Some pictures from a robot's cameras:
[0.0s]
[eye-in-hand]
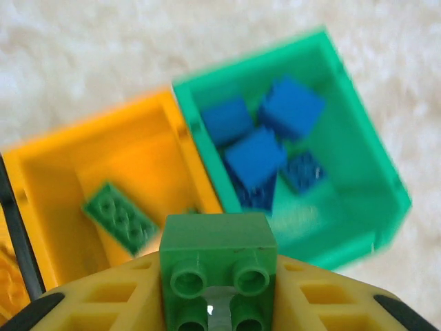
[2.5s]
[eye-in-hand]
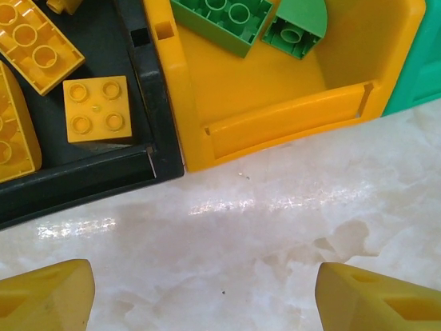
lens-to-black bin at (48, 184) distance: 14.7cm
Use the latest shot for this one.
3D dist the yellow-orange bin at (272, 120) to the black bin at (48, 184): 11.6cm
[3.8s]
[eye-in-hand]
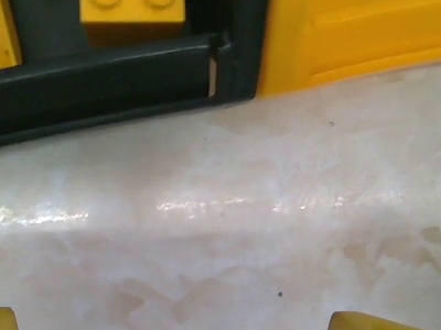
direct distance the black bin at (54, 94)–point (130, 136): 4.7cm
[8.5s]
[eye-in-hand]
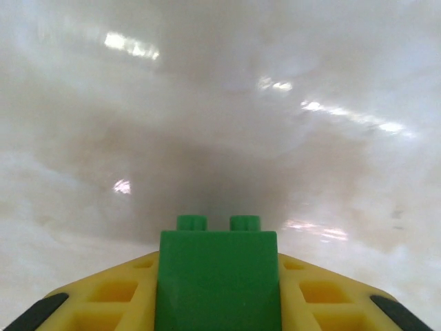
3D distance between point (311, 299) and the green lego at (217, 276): 2.6cm
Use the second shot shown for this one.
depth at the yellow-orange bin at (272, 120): 16.6cm
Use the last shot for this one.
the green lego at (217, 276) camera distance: 7.4cm
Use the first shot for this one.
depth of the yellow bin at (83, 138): 18.3cm
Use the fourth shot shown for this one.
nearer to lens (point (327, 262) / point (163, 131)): point (163, 131)
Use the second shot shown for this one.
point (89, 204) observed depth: 18.9cm
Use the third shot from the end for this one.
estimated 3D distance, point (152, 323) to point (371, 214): 16.1cm
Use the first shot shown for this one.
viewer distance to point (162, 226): 24.8cm
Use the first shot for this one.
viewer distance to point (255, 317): 7.5cm
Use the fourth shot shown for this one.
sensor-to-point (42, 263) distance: 10.5cm
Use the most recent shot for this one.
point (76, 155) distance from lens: 8.9cm
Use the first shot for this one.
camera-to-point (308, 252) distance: 22.6cm
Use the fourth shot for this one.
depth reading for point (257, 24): 7.6cm
